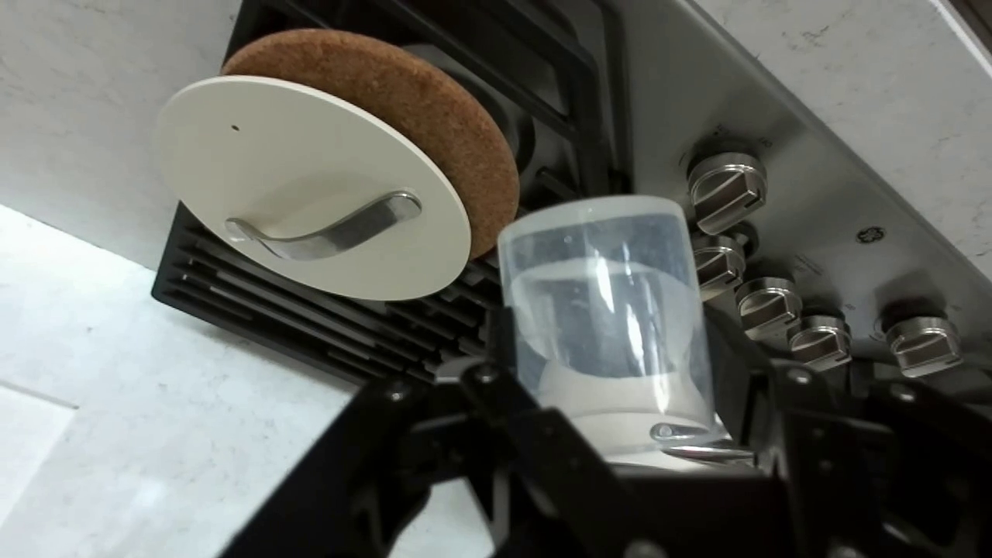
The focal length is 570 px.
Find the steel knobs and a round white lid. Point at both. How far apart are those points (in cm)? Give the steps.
Steel knobs: at (729, 190), depth ≈ 31.8 cm
Round white lid: at (294, 170), depth ≈ 33.4 cm
Offset across the image ≈ 24.9 cm
Depth offset = 33.4 - 31.8 = 1.6 cm
Straight-line distance = √(offset across the image² + depth offset²) = √(24.9² + 1.6²) = 25.0 cm
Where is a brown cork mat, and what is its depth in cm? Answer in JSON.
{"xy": [442, 116], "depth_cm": 28.9}
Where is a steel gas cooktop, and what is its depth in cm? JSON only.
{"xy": [814, 178], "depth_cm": 33.9}
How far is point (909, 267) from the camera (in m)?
0.384
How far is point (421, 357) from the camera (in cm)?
55.6
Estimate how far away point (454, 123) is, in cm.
29.2
